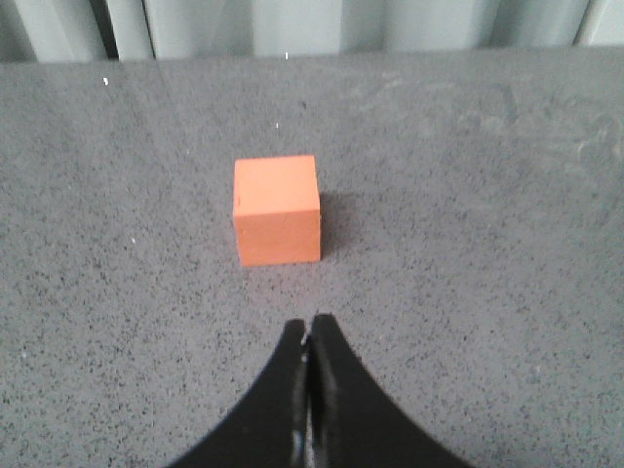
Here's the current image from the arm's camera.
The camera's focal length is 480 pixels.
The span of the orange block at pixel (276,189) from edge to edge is 0.06 meters.
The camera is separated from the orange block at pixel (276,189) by 0.34 meters.
